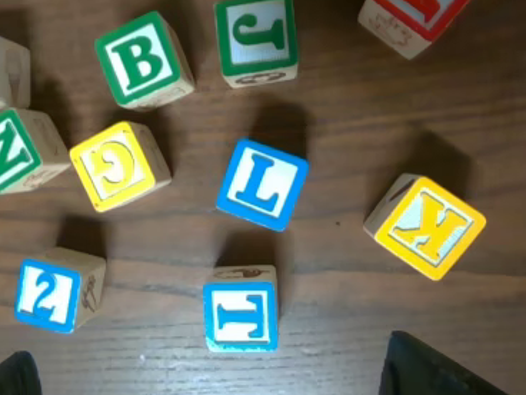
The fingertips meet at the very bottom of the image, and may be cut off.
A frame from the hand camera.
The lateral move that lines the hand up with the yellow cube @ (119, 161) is 3.4 centimeters left.
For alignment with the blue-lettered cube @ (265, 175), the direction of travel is right.
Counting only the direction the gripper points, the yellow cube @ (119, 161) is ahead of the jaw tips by 11.5 centimeters.
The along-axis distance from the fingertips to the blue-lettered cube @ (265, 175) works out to 10.3 centimeters.
